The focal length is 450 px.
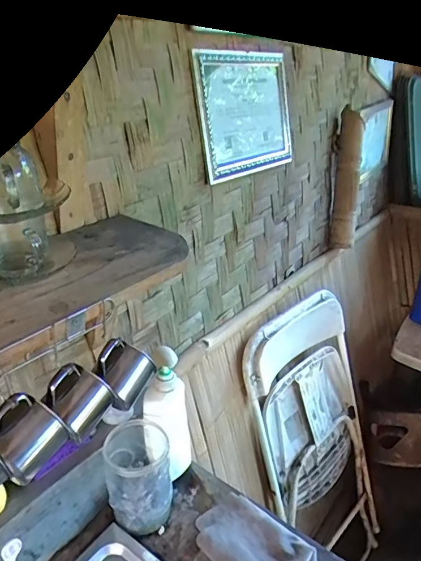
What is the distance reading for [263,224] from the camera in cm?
112.7

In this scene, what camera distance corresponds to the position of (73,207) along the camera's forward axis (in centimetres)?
66.3

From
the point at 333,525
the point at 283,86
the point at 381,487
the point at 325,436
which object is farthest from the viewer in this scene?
the point at 381,487

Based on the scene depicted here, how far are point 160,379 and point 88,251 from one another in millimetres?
244

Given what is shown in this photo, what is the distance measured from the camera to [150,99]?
0.76 m

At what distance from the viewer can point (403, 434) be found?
5.251ft

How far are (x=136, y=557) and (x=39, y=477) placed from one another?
0.19 meters

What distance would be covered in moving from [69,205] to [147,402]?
33.3 cm

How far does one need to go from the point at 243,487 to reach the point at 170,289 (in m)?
0.56

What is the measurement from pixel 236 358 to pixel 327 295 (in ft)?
1.28

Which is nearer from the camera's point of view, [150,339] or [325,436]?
[150,339]

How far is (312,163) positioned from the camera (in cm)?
123.5

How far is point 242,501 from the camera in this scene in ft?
2.41

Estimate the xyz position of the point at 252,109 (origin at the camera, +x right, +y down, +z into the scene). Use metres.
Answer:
(0.092, -0.374, 0.973)

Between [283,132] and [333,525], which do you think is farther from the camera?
[333,525]

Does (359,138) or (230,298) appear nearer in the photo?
(230,298)

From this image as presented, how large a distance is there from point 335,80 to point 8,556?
4.223 ft

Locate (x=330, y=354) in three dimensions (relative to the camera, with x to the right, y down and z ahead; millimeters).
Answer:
(362, 224, 1342)

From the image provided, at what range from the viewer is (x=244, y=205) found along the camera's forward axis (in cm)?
103.6

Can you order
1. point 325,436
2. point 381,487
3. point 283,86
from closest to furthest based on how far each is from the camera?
point 283,86 < point 325,436 < point 381,487

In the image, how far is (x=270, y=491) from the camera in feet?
3.86

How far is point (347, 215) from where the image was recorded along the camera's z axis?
4.793 feet

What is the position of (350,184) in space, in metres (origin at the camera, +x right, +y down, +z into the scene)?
(0.460, -0.315, 1.462)
